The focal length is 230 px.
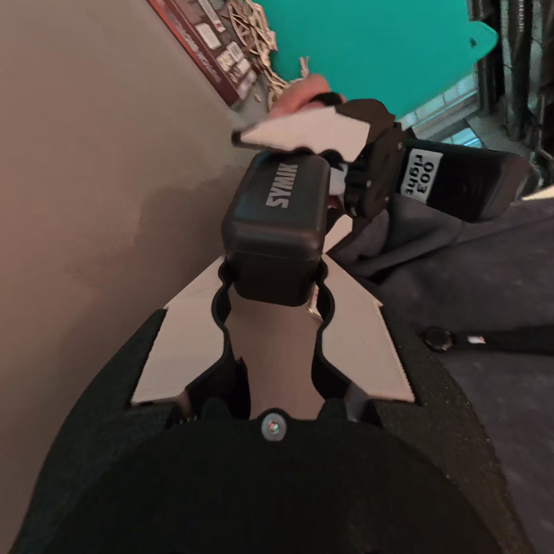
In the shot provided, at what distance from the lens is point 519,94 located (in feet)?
14.26

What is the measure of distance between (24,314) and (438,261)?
37.9cm

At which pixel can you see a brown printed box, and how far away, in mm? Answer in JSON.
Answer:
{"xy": [209, 51], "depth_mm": 241}

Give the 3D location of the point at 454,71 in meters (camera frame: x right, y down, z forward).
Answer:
(0.274, -0.317, 0.360)

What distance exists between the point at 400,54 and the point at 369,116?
0.33 metres

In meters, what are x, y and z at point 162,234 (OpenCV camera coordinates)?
(-0.079, -0.029, 0.160)

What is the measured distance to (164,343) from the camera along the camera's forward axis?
76 millimetres

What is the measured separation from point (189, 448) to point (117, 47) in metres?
0.26

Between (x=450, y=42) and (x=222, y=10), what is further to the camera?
(x=450, y=42)

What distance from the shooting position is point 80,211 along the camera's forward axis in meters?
0.12

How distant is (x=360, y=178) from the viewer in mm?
188

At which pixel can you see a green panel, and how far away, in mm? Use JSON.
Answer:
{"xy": [374, 45], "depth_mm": 353}

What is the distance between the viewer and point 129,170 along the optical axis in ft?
0.51

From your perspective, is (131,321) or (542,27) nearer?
(131,321)

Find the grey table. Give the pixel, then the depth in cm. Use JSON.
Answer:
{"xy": [90, 150], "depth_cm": 13.8}

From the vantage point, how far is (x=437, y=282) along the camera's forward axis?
0.29m

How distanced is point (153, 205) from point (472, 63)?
500mm

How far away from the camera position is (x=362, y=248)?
1.199 ft

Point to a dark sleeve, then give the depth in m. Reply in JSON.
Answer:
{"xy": [449, 269], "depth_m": 0.287}

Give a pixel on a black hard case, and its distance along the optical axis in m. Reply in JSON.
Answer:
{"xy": [278, 209], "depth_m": 0.102}

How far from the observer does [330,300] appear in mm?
98

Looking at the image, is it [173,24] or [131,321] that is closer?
[131,321]
